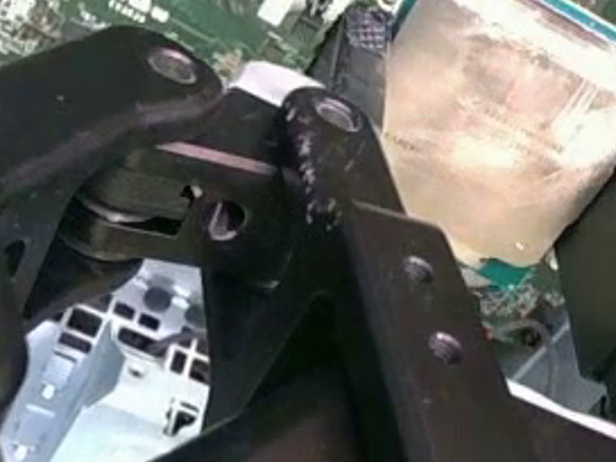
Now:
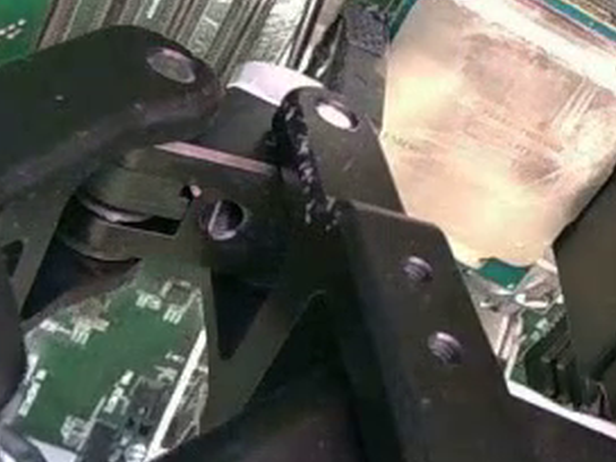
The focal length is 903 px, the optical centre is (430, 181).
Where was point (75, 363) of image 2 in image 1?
hidden
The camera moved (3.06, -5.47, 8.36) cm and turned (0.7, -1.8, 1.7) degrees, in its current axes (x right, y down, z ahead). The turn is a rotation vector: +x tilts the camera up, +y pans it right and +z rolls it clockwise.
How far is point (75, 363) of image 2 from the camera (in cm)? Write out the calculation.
In image 1: hidden, so can't triangulate
Depth ≈ 20.9 cm
